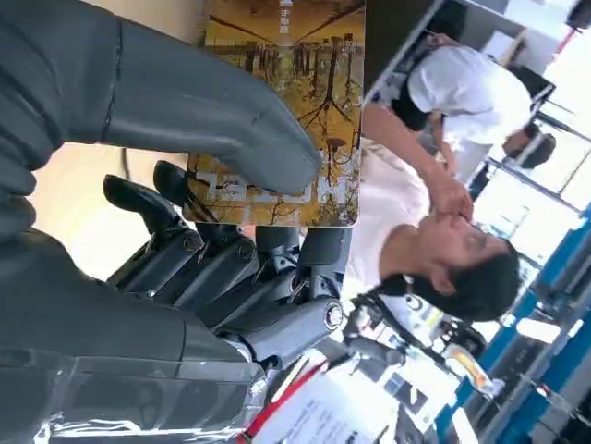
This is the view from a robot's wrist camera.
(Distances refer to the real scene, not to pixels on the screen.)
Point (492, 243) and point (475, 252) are 0.039 m apart.
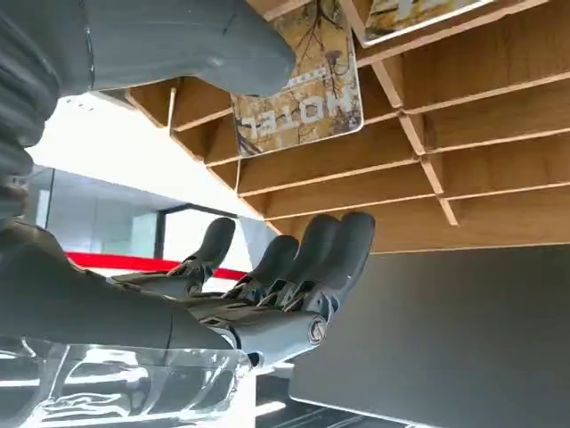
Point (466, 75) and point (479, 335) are 0.169 m apart.
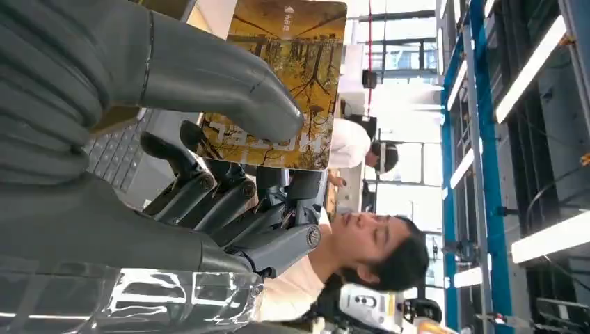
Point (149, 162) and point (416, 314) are 1.752 m apart.
